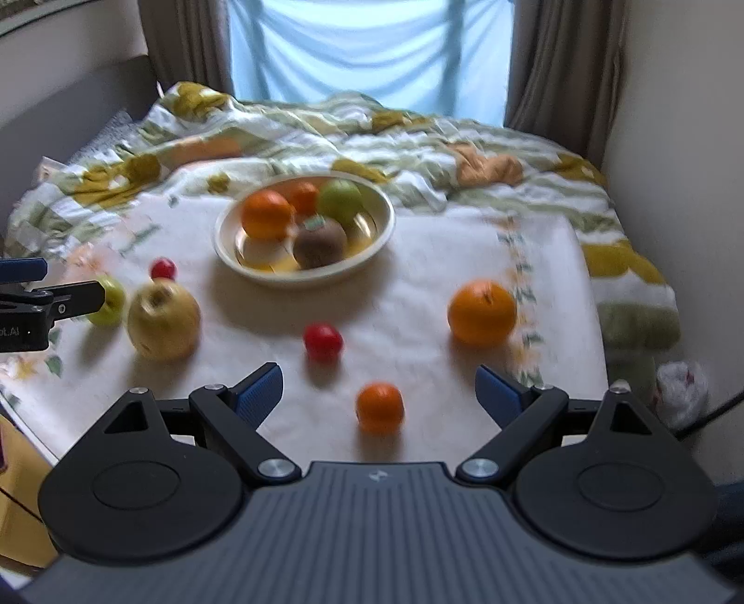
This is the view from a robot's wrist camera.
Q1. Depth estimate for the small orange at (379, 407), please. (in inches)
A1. Approx. 8.3 in

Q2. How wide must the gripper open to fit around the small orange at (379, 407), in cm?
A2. Approx. 3.2 cm

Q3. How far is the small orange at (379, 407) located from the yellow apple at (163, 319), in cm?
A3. Approx. 17.7 cm

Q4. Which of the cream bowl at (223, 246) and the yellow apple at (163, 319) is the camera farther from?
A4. The cream bowl

